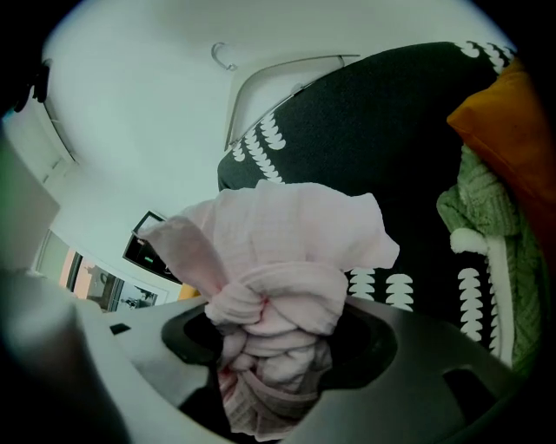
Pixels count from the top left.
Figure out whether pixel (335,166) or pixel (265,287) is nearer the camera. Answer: Pixel (265,287).
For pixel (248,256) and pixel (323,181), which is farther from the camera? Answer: Pixel (323,181).
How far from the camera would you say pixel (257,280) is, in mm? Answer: Around 64 millimeters.
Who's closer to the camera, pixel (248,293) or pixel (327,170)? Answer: Pixel (248,293).
